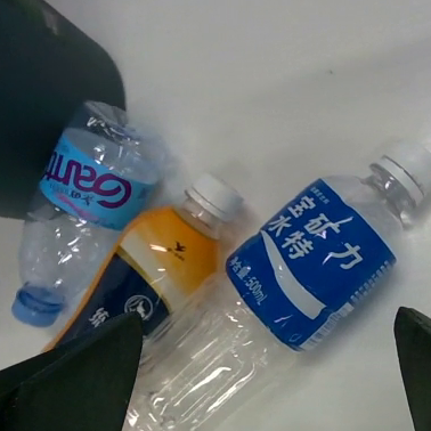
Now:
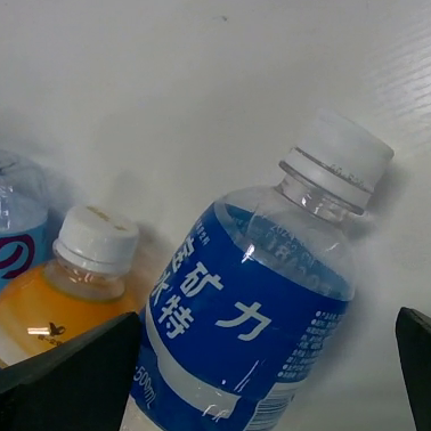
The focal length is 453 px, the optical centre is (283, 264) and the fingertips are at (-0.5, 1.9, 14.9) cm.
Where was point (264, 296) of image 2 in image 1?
[363, 243]
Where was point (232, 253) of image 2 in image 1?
[343, 210]
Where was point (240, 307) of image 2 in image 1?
[347, 246]
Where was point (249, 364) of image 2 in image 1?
[339, 285]
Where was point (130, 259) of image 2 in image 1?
[233, 214]
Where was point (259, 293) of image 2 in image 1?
[361, 240]
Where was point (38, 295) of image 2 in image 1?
[170, 220]
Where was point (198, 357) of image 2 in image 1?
[310, 273]
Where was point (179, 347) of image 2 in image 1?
[297, 265]
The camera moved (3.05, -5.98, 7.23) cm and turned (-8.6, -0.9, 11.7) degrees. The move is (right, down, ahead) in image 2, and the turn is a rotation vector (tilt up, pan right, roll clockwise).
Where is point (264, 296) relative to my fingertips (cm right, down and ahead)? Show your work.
In image 1: (363, 243)
Lens distortion: small
Corrected for the turn = (363, 243) rotated by (8.6, 0.9, -11.7) degrees = (359, 157)
Shift in y = 157 - 296 = -139 px
Pixels from centre = 157 - 264 = -107 px
Depth = (focal length * move down - pixels from centre * move ahead) / shift = (453 * (-5.98) - (-107) * 7.23) / (-139) = (-2708.94 - (-773.61)) / (-139) = -1935.33 / (-139) = 13.9 cm
Right of the camera = (x - centre x) * depth / focal length = (264 - 283) * 13.9 / 453 = -0.6 cm
Down from the camera = (y - centre y) * depth / focal length = (296 - 264) * 13.9 / 453 = 1.0 cm
From the fingertips = (right, down, depth) - fingertips = (-0.6, 1.0, 13.9) - (-0.5, 1.9, 14.9) = (-0.1, -0.9, -1.0) cm
Between the fingers? maybe
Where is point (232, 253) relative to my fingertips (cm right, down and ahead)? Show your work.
In image 1: (343, 210)
Lens distortion: small
Corrected for the turn = (343, 210) rotated by (8.6, 0.9, -11.7) degrees = (333, 127)
Shift in y = 127 - 253 = -126 px
Pixels from centre = 127 - 264 = -137 px
Depth = (focal length * move down - pixels from centre * move ahead) / shift = (453 * (-5.98) - (-137) * 7.23) / (-126) = (-2708.94 - (-990.51)) / (-126) = -1718.43 / (-126) = 13.6 cm
Right of the camera = (x - centre x) * depth / focal length = (232 - 283) * 13.6 / 453 = -1.5 cm
Down from the camera = (y - centre y) * depth / focal length = (253 - 264) * 13.6 / 453 = -0.3 cm
From the fingertips = (right, down, depth) - fingertips = (-1.5, -0.3, 13.6) - (-0.5, 1.9, 14.9) = (-1.0, -2.2, -1.3) cm
Between the fingers? no
